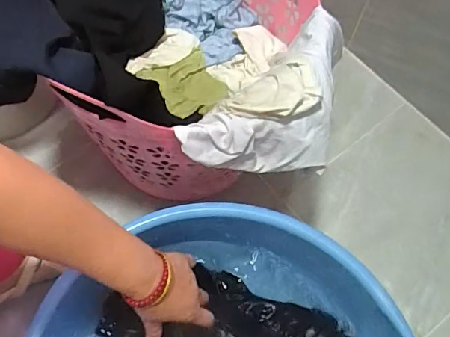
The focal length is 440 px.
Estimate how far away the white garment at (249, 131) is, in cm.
51.7
